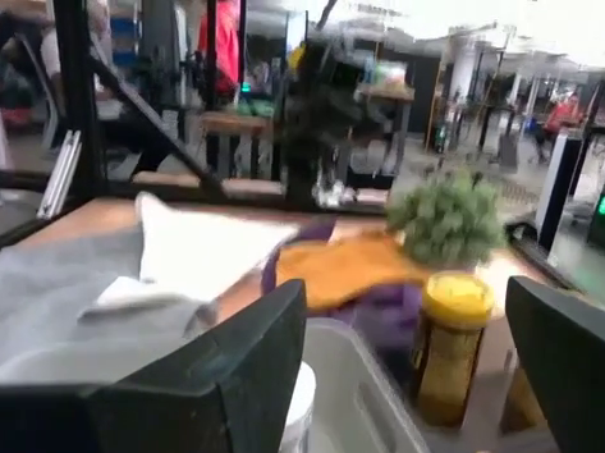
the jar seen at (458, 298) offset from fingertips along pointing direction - 15 cm
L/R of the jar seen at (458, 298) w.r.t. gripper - right
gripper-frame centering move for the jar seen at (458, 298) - right 6 cm, then down 9 cm
